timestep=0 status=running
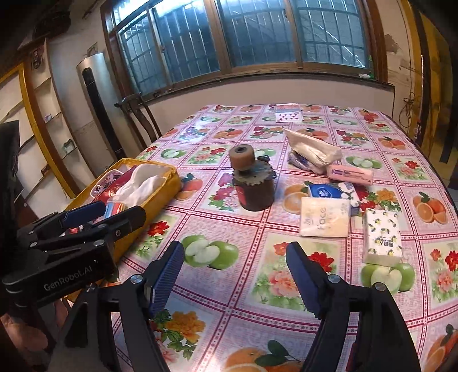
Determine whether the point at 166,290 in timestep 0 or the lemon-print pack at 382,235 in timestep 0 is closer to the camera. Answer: The point at 166,290 in timestep 0 is in front.
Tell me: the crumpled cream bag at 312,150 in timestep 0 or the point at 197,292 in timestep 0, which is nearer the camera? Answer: The point at 197,292 in timestep 0.
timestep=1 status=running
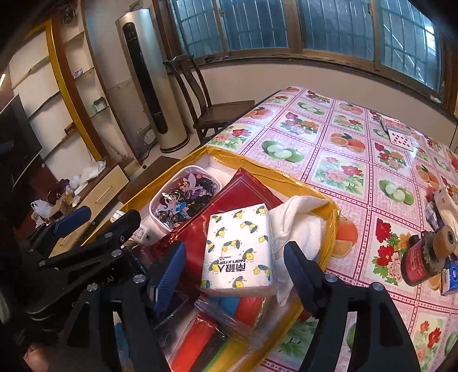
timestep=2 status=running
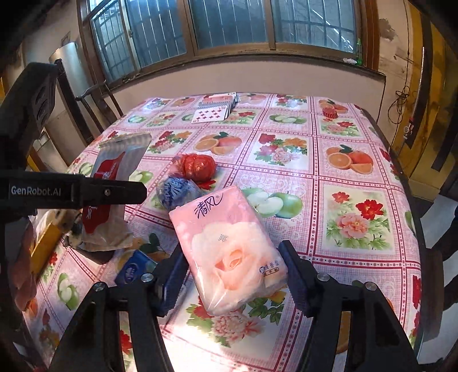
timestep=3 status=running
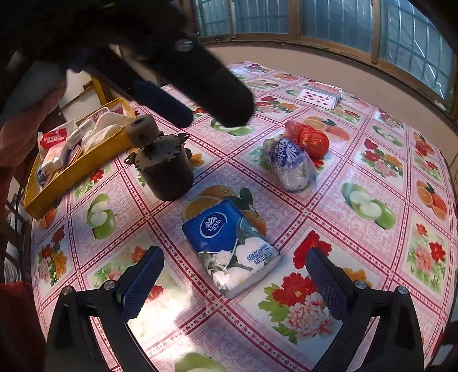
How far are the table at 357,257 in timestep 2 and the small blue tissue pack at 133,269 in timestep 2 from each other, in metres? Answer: Straight line: 0.240 m.
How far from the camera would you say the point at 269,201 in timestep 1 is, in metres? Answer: Around 0.219 m.
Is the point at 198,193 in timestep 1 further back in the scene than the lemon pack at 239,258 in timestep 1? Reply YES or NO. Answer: YES.
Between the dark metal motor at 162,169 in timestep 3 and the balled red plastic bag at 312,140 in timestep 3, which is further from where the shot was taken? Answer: Looks like the balled red plastic bag.
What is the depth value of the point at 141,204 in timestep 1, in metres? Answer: Roughly 0.223 m from the viewpoint.
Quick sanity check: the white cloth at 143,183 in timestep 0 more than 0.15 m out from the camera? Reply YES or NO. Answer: YES.
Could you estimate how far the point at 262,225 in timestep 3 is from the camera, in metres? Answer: The depth is 0.170 m.
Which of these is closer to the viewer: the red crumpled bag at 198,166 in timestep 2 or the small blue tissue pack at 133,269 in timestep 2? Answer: The small blue tissue pack is nearer the lens.
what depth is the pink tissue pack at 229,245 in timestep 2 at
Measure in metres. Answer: Estimated at 0.101 m.
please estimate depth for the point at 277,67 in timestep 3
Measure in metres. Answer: The point at 277,67 in timestep 3 sits about 1.074 m away.
